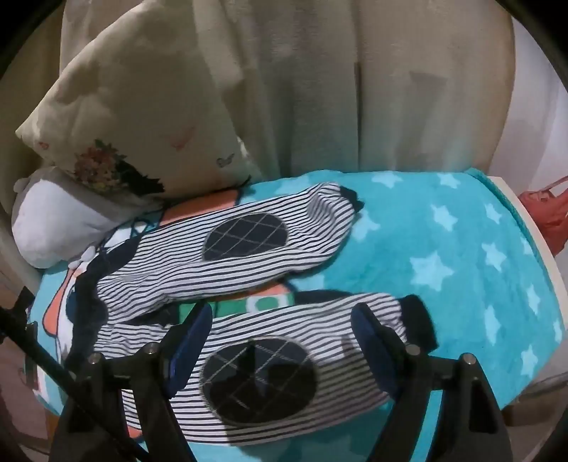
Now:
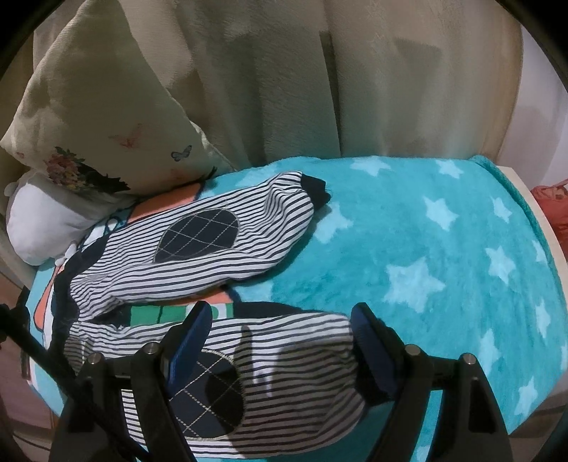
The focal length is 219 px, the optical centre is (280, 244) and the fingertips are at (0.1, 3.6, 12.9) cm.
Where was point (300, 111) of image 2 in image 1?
[328, 129]
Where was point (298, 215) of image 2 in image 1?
[344, 218]
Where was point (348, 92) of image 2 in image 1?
[369, 115]
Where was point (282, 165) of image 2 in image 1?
[313, 176]
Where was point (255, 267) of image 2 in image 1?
[313, 260]
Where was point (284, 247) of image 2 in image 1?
[336, 244]
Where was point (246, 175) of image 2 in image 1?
[282, 184]
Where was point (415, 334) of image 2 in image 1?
[437, 308]
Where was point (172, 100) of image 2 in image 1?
[223, 107]
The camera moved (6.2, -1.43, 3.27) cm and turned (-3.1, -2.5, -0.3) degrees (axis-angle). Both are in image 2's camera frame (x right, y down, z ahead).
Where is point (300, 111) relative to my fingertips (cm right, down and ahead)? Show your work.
Match in image 1: (328, 129)
Lens distortion: too large to triangulate
Estimated depth ≈ 25.5 cm
Right of the camera ≈ 2.7 cm
Down from the camera ≈ -18.0 cm
From the fingertips = (right, down, depth) − fingertips = (2.7, -18.0, 25.5) − (0.1, 3.6, 12.9) = (2.6, -21.6, 12.6) cm
Between the fingers? no
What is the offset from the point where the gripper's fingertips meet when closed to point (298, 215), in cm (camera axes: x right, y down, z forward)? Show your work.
Match in image 1: (344, 218)
Lens distortion: small
With the camera's turn undone = (344, 218) rotated by (3.1, 2.5, 0.3) degrees = (355, 206)
Parallax in x = 355 − 298 = 57 px
Pixels from centre = 355 − 280 = 75 px
Depth = (focal length × move right − pixels from centre × move ahead) ÷ parallax = (219 × 6.2 − 75 × 3.27) ÷ 57 = (1357.8 − 245.25) ÷ 57 = 1112.55 ÷ 57 = 19.5 cm
Right of the camera = (x − centre x) × depth ÷ focal length = (298 − 280) × 19.5 ÷ 219 = 1.6 cm
Down from the camera = (y − centre y) × depth ÷ focal length = (215 − 244) × 19.5 ÷ 219 = -2.6 cm
From the fingertips = (right, down, depth) − fingertips = (1.6, -2.6, 19.5) − (0.1, 3.6, 12.9) = (1.5, -6.2, 6.6) cm
Between the fingers? no
